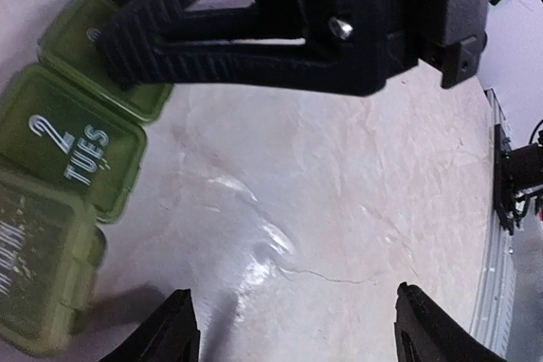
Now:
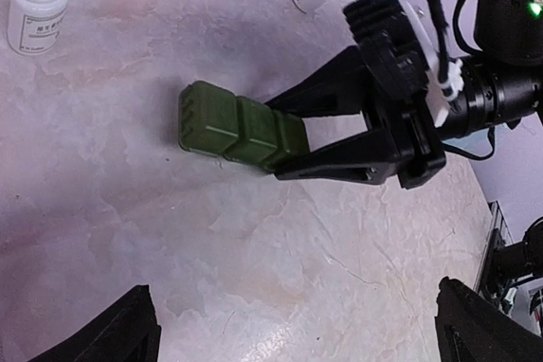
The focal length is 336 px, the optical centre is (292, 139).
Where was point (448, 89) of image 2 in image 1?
moved
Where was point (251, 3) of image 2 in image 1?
out of view
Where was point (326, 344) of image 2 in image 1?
out of view
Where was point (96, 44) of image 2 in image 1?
out of view
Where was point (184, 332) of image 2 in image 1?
out of view
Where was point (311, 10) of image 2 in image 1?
out of view
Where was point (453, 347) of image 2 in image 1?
on the gripper
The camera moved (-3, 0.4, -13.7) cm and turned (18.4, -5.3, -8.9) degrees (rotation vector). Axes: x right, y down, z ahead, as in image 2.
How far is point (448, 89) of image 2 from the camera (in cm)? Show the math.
In image 1: it moved, so can't triangulate
Depth by eye: about 15.5 cm
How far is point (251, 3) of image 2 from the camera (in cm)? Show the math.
In image 1: out of view, so can't triangulate
Depth by eye: about 31.8 cm
